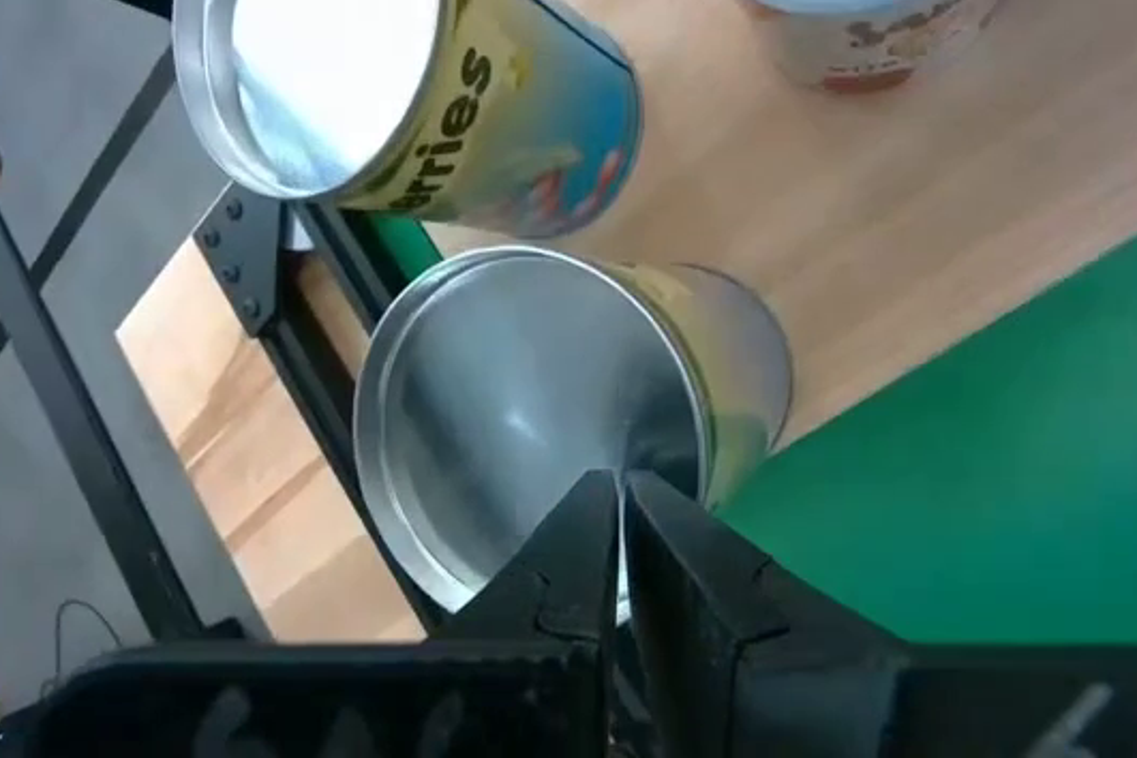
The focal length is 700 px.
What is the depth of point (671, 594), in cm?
7.6
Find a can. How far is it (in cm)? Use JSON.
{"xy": [433, 103], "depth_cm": 11.9}
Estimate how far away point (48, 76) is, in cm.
161.2
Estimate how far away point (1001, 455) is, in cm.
20.0
